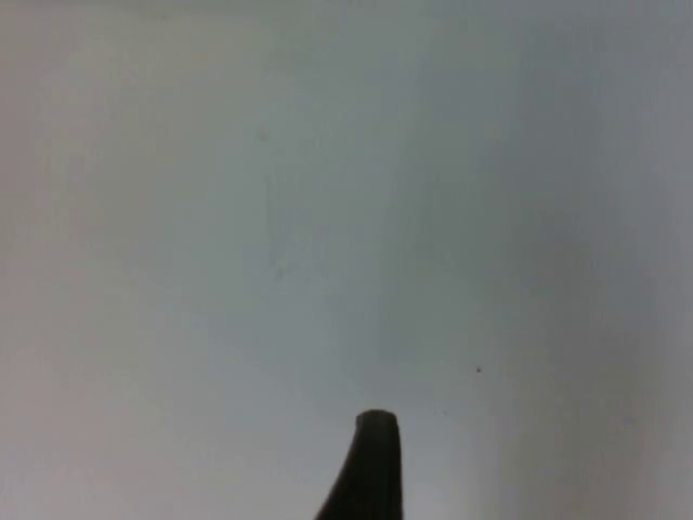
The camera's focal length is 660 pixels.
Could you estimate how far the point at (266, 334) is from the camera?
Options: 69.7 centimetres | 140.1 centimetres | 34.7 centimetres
34.7 centimetres
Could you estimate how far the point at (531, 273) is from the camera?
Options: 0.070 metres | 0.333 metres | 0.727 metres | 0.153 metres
0.333 metres
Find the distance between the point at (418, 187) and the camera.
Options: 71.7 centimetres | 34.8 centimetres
34.8 centimetres
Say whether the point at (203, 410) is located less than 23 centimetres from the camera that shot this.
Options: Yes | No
No
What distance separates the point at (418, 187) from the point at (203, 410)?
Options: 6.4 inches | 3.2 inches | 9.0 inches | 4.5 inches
6.4 inches
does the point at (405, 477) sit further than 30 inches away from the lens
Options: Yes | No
No
